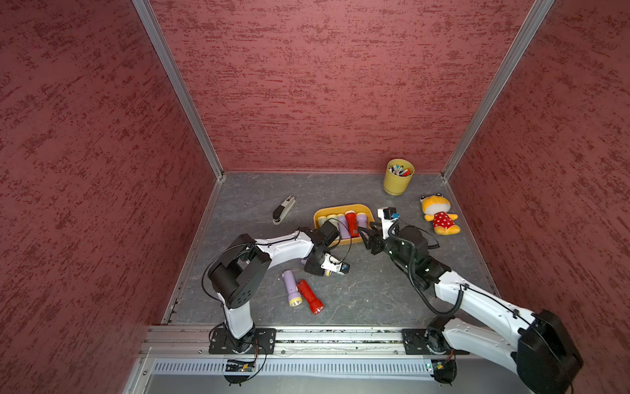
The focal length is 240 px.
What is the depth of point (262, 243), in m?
0.53
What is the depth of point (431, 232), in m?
1.01
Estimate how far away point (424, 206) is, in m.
1.05
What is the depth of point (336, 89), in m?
0.91
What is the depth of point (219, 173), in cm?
124.9
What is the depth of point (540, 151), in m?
0.74
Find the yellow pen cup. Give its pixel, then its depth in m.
(398, 177), 1.032 m
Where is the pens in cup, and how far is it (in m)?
(399, 171), 1.102 m
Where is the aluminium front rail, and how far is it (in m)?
(160, 341), 0.766 m
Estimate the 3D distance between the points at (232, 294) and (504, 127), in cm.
105.1
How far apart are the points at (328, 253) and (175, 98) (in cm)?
82.5
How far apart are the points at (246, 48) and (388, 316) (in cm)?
103.7
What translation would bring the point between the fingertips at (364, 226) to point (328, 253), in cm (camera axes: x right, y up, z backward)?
-12.1, -9.8, -2.7
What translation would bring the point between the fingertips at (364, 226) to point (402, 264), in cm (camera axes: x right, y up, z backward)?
8.1, -8.4, 14.9
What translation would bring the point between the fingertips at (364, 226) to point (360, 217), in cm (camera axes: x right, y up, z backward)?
2.1, 1.2, -20.9
